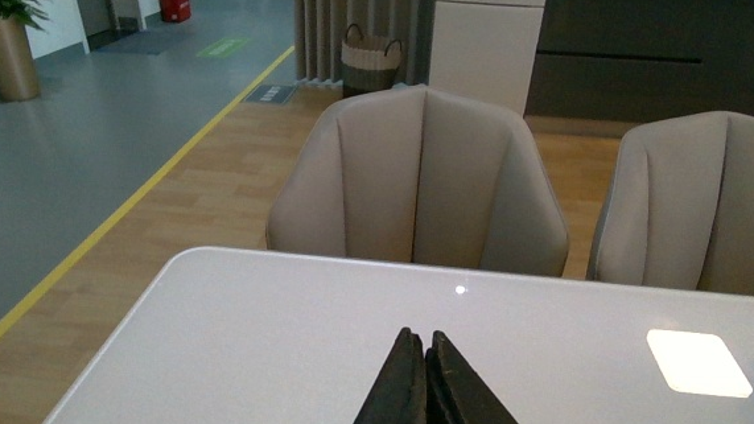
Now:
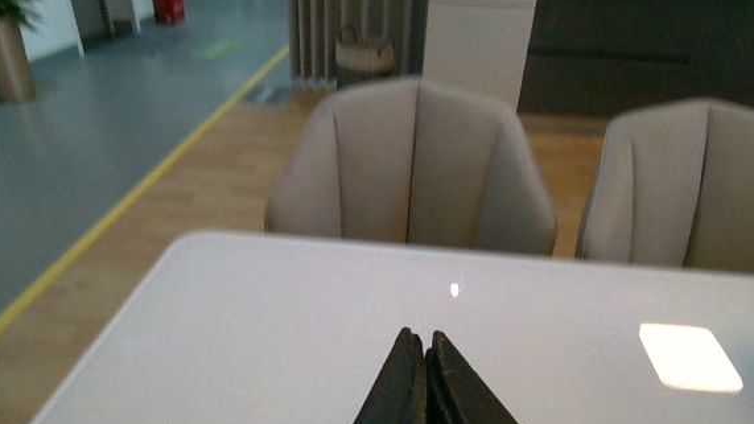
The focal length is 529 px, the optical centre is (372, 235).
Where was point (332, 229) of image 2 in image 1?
[335, 241]
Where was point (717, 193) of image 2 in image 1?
[736, 207]
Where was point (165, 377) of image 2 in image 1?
[159, 406]
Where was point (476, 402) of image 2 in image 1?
on the gripper
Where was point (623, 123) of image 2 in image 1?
[639, 134]
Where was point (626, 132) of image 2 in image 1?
[642, 144]
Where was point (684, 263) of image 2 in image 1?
[700, 281]
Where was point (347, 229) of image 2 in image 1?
[352, 241]
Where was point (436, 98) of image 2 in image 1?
[443, 107]
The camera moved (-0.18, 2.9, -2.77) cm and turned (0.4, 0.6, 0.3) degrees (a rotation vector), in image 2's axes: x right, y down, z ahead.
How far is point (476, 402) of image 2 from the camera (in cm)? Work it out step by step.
In image 1: it moves with the camera, so can't triangulate
Depth by eye ≈ 7.8 cm
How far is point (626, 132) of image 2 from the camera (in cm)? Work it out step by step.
In image 1: (642, 144)
Lens distortion: small
With the camera's turn undone = (642, 144) rotated by (-0.4, -0.6, -0.3) degrees = (634, 147)
Disparity in y = 147 - 132 = 15 px
Pixels from centre = 147 - 235 = -88 px
Depth = (focal length × move down - pixels from centre × move ahead) / disparity = (529 × 2.9 - (-88) × (-2.77)) / 15 = (1534.1 - 243.76) / 15 = 1290.34 / 15 = 86.0 cm
